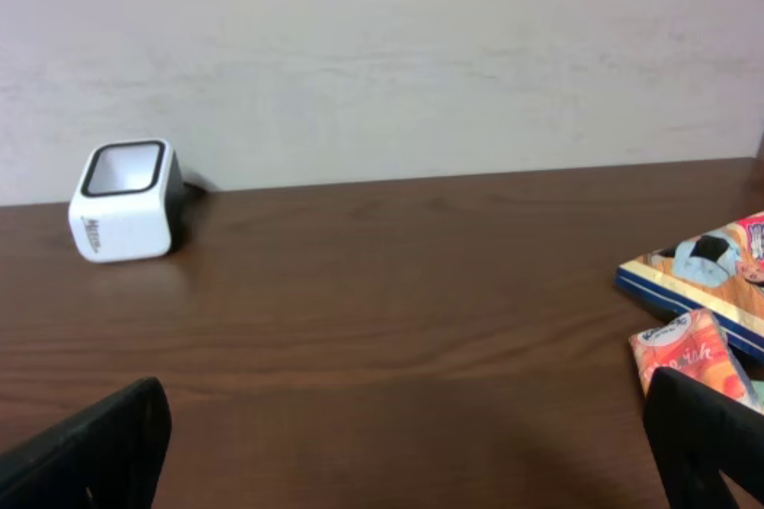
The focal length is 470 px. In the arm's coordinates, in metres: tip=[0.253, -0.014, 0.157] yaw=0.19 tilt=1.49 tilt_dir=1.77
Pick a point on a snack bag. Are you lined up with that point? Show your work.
Snack bag: at (684, 346)
Where the gripper would land if lowered straight down: below the image
Error right in the image ~ 0.174 m
Error up in the image ~ 0.166 m
Image right, in the arm's axes = (cos(yaw), sin(yaw)) = (cos(0.19), sin(0.19)) = (0.982, 0.189)
Image up, in the arm's axes = (-sin(yaw), cos(yaw)) = (-0.189, 0.982)
Move = error right * image right + error up * image up = 0.174 * (0.982, 0.189) + 0.166 * (-0.189, 0.982) = (0.139, 0.196) m
Goal = tip + move = (0.253, -0.014) + (0.139, 0.196) = (0.392, 0.182) m
Length of the move = sqrt(0.139**2 + 0.196**2) = 0.240 m
Lined up (within 0.02 m)? 0.240 >= 0.02, so no
